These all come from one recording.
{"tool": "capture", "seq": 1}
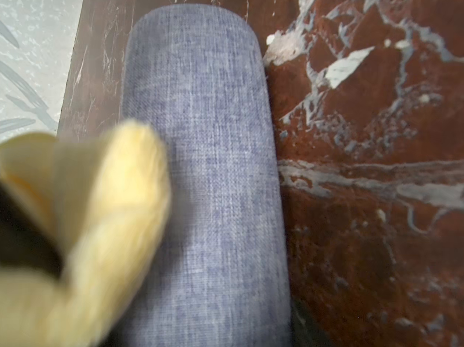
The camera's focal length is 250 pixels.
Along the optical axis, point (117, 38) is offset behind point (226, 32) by nineteen centimetres.
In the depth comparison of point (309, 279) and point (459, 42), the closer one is point (459, 42).
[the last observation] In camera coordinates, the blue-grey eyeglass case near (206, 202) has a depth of eight centimetres.
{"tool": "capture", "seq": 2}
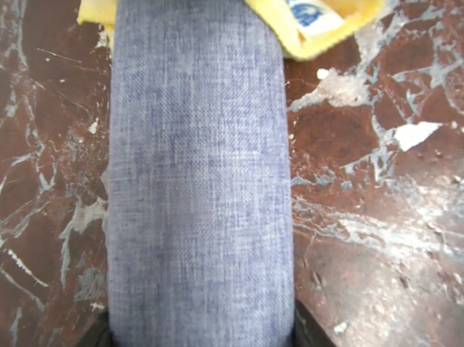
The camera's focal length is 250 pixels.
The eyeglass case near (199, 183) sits seven centimetres from the camera.
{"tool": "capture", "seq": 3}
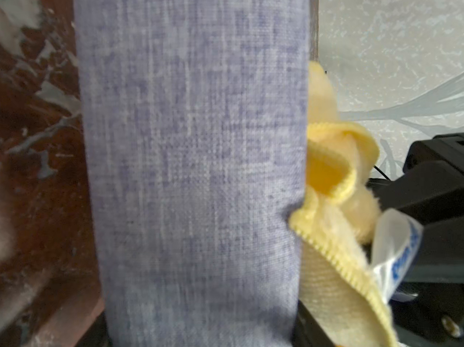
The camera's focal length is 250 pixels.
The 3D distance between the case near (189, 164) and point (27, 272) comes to seven centimetres.
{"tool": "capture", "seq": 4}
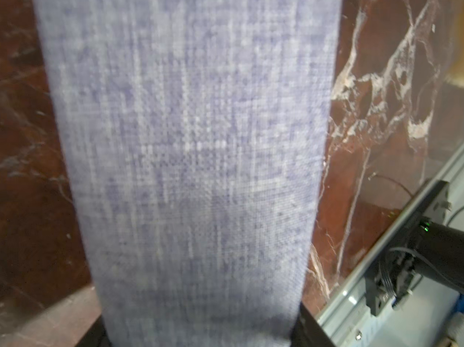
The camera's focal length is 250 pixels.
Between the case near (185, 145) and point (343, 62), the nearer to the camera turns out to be the case near (185, 145).
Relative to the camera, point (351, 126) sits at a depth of twenty-one centimetres.
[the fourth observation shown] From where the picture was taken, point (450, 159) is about forty centimetres away.
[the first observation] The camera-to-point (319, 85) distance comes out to eleven centimetres.
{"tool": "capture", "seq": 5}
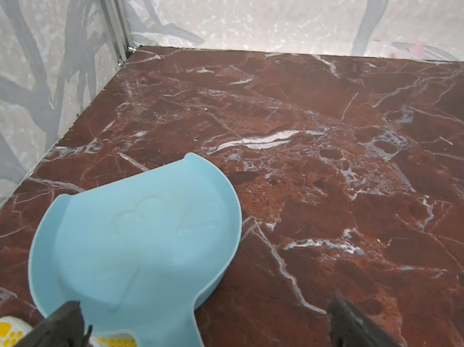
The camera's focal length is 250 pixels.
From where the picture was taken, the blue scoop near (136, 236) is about eighteen centimetres away.
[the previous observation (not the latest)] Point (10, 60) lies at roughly seven centimetres from the camera.
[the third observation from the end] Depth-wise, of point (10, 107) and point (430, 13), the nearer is point (10, 107).
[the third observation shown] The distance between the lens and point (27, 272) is eight centimetres.
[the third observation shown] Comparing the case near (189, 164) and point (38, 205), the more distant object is point (38, 205).
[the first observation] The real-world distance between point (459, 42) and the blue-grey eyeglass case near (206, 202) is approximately nine centimetres.
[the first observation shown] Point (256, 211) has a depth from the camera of nine centimetres.
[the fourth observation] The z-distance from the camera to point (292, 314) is eight centimetres.
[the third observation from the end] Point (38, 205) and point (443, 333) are sixteen centimetres apart.
